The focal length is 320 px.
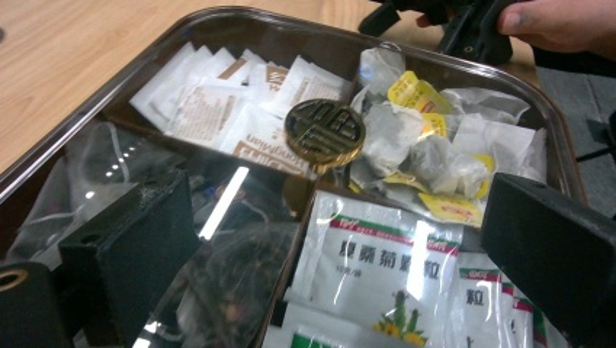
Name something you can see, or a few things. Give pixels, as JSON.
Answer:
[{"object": "clear lid", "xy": [240, 22]}]

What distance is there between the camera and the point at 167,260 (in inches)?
3.05

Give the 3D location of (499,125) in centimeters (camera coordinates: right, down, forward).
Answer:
(11.4, -2.9, 18.8)

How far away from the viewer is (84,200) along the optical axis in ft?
0.464

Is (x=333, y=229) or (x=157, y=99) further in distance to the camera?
(x=157, y=99)

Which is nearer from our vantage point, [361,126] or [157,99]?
[361,126]

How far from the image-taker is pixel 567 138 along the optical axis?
0.588ft

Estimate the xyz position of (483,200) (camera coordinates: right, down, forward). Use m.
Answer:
(0.093, 0.014, 0.167)

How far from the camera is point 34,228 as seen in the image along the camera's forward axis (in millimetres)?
138

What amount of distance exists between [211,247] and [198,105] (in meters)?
0.110

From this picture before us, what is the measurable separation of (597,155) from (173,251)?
4.938 ft

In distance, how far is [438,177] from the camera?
15.8cm

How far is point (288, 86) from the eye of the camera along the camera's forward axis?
0.228 metres

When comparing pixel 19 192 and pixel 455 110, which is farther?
pixel 455 110

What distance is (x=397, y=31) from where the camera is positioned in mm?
348

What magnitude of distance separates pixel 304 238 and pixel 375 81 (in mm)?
124

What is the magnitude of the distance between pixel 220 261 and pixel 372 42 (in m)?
0.179

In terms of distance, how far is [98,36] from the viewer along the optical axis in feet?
0.985
